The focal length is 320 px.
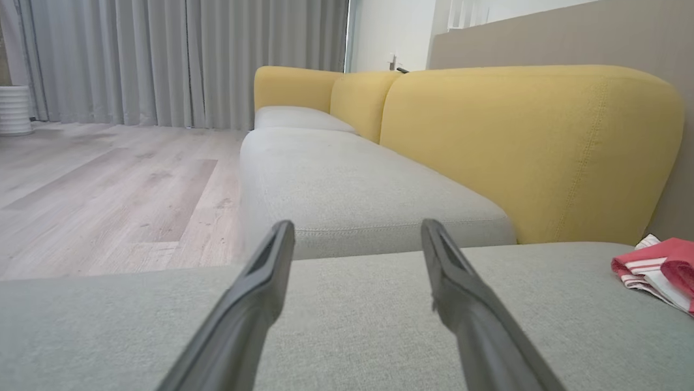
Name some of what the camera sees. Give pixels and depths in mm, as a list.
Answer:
- garment (688, 269): 307 mm
- wooden floor (81, 183): 1529 mm
- yellow sofa backrest (526, 145): 725 mm

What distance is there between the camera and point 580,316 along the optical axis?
0.939 feet

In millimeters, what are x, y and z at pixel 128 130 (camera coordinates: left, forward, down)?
(1945, 2847, -574)

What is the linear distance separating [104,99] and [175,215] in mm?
2566

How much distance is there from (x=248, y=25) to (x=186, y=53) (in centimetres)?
64.7

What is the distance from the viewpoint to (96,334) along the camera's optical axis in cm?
23.1

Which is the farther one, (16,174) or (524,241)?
(16,174)

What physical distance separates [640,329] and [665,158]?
0.591 m

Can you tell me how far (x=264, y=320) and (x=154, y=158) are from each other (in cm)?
235.9

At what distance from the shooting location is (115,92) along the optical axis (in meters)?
3.040

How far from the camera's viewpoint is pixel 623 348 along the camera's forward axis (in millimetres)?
248

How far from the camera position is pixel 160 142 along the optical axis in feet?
8.307

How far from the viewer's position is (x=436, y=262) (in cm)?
8.7

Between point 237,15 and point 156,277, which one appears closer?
point 156,277

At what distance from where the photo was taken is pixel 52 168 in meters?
1.703

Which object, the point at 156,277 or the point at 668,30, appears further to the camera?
the point at 668,30

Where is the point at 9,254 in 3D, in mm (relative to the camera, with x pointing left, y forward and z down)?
(1029, 939, 178)

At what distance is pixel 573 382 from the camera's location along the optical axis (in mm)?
211
